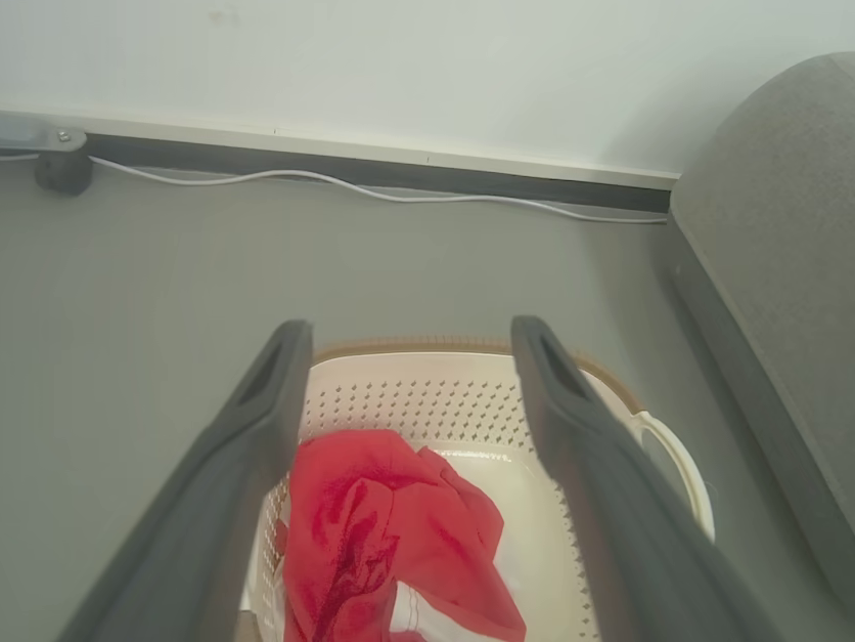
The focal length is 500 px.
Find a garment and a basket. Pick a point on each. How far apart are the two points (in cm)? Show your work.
Garment: pixel (392, 522), depth: about 38.6 cm
Basket: pixel (423, 389), depth: about 44.0 cm
Difference in the image plane: about 9.7 cm
Depth difference = 44.0 - 38.6 = 5.4 cm
Straight-line distance = sqrt(difference in the image plane^2 + depth difference^2) = sqrt(9.7^2 + 5.4^2) = 11.1 cm
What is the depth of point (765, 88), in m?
0.547
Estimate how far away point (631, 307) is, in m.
0.703
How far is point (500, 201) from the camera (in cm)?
80.1
